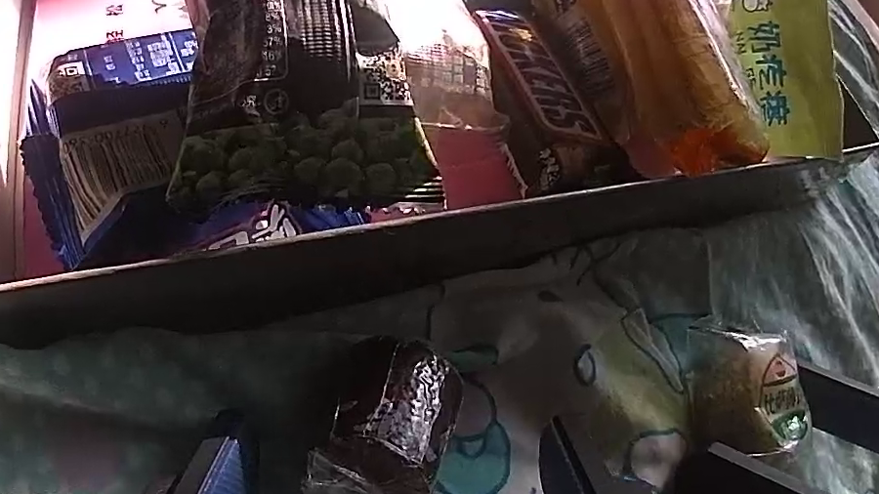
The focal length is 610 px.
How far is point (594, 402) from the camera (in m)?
0.141
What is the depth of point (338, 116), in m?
0.102
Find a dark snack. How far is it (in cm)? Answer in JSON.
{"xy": [397, 408], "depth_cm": 10.9}
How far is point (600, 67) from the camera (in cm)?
16.2
